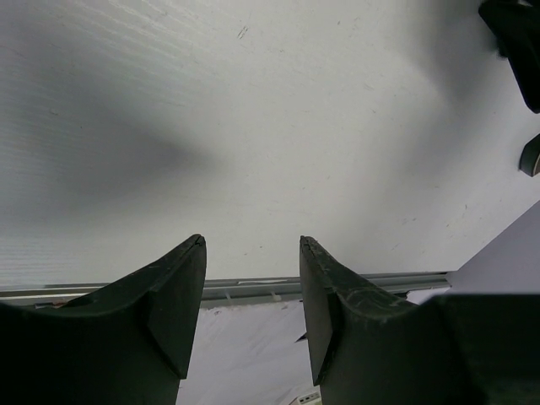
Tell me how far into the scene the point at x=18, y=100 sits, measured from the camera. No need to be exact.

145 mm

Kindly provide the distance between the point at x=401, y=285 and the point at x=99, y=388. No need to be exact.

585 mm

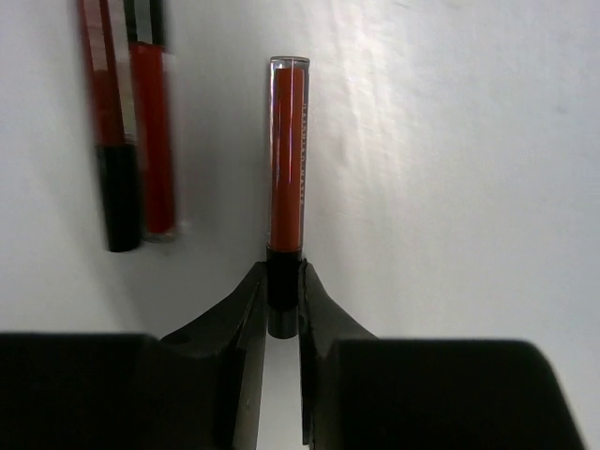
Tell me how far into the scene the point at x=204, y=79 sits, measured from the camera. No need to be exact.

125 mm

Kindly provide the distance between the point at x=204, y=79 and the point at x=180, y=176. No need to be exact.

36 mm

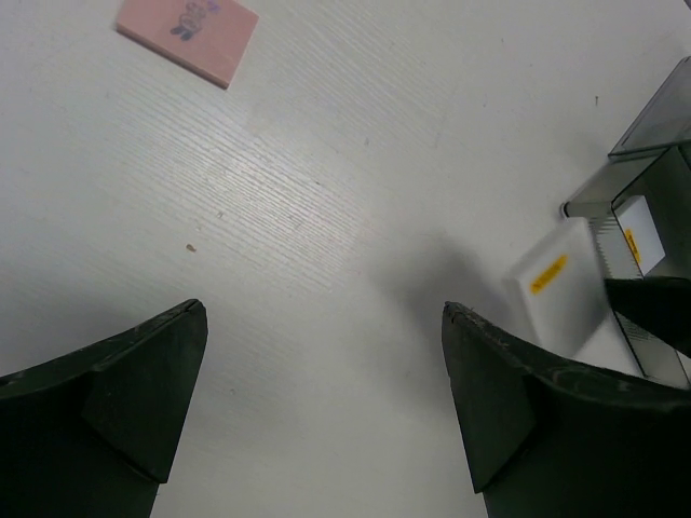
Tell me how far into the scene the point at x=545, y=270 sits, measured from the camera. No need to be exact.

251 mm

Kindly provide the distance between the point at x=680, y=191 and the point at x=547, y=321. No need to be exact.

305 mm

